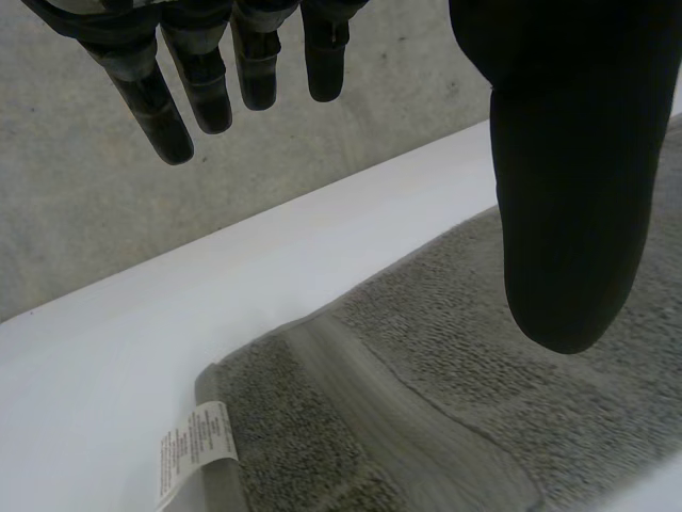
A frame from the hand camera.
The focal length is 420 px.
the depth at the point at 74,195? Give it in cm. 53.2 centimeters
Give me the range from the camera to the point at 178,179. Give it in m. 0.575 meters
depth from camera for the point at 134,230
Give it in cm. 57.2 centimeters
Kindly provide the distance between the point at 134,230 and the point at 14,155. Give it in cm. 15.7 centimeters
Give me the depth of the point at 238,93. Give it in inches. 22.4 inches
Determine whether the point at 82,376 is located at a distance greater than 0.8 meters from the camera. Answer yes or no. no
